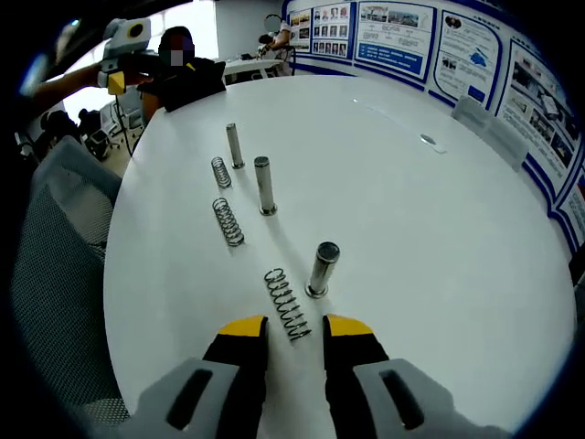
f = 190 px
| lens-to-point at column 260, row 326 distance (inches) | 3.6 |
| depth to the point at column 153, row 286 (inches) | 5.2 |
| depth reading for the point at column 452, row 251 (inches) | 6.2 |
